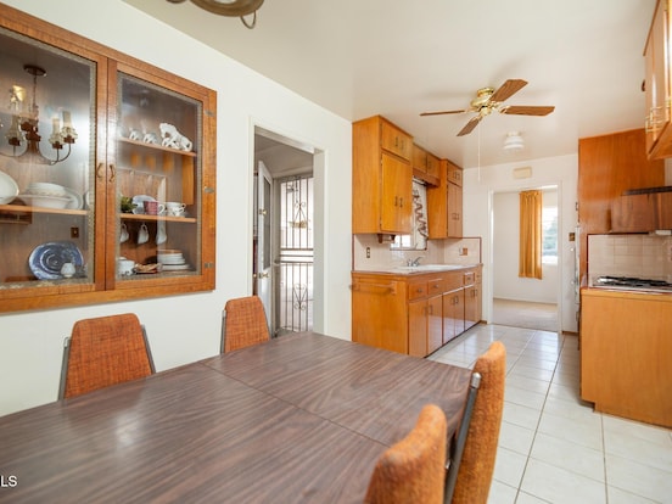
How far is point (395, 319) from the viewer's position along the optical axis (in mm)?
2973

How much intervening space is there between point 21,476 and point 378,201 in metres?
2.90

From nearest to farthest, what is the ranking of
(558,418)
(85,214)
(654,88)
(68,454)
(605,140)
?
(68,454), (85,214), (654,88), (558,418), (605,140)

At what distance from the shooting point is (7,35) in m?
1.23

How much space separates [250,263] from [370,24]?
1.69 m

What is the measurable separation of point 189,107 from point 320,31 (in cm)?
93

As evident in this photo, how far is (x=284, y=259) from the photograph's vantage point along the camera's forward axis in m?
3.93

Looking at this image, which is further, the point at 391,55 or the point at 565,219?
the point at 565,219

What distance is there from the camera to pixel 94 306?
1.49 metres

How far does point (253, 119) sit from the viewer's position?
2.26 meters

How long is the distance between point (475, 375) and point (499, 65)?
7.74 ft

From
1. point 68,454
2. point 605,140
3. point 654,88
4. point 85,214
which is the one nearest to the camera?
point 68,454

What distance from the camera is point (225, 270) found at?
2.08 meters

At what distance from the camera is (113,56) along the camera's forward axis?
1.52 meters

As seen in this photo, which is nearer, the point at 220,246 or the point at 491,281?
the point at 220,246

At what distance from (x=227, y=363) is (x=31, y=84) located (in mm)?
1545

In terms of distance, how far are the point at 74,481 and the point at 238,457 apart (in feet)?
1.05

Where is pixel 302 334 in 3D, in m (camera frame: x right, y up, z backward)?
(-0.19, -0.44, -1.65)

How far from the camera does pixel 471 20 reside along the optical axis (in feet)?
5.86

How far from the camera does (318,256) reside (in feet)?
9.70

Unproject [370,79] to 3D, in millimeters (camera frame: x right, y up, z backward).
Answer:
(263, 1341, -2417)

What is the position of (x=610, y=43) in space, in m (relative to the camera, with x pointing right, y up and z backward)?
(1.72, 1.32, -2.03)

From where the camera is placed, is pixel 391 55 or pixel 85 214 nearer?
pixel 85 214
